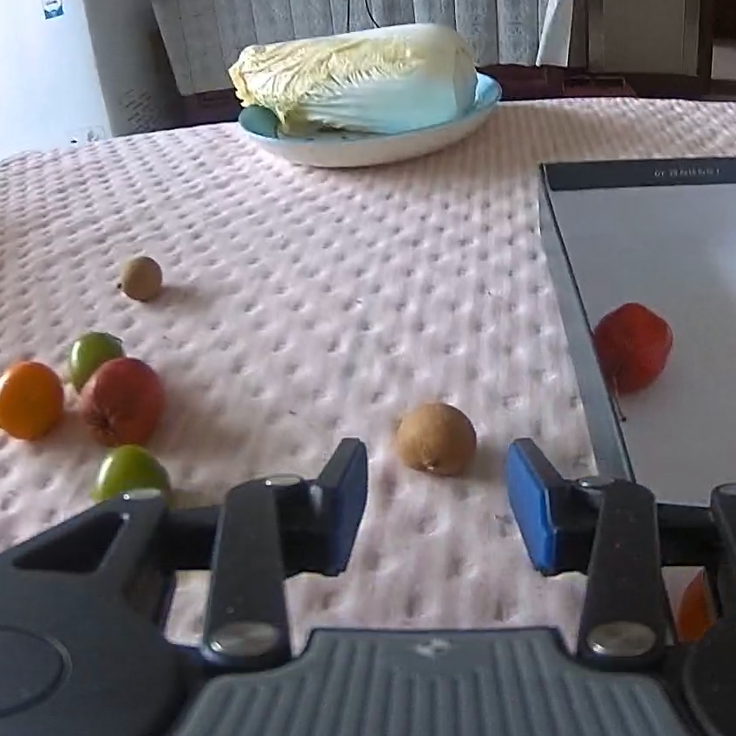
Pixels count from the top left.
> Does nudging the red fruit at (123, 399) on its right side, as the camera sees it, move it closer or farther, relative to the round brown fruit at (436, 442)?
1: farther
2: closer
1: farther
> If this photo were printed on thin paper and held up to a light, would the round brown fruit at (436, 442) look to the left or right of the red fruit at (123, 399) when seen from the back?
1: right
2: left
2: left
